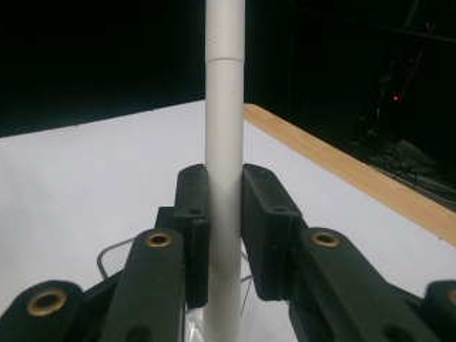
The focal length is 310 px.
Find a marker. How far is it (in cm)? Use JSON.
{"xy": [224, 143], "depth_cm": 9.6}
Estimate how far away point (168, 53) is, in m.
0.726
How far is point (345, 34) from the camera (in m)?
1.338
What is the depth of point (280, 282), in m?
0.076
